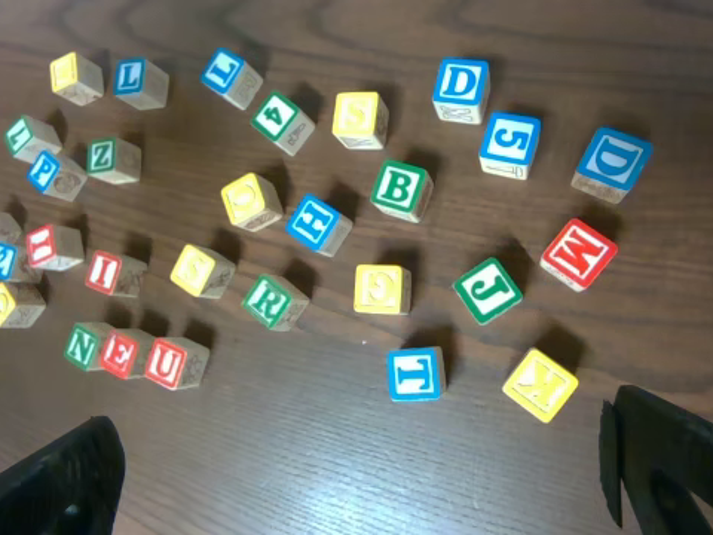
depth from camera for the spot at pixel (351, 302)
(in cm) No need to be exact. roughly 34 cm
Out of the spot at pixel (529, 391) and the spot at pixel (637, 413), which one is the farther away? the spot at pixel (529, 391)
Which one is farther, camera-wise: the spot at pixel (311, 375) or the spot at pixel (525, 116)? the spot at pixel (311, 375)
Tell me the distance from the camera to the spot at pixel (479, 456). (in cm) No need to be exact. roughly 30 cm
